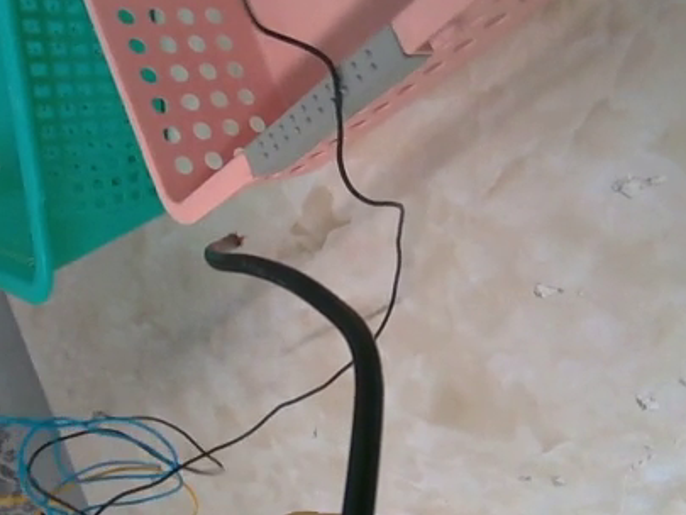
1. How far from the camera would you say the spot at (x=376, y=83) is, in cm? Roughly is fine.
19 cm
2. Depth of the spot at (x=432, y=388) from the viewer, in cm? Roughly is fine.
31 cm
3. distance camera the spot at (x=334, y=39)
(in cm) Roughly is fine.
31 cm
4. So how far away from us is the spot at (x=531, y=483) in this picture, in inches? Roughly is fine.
11 in
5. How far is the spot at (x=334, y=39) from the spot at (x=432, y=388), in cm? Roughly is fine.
17 cm
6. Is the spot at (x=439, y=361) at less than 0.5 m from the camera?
yes
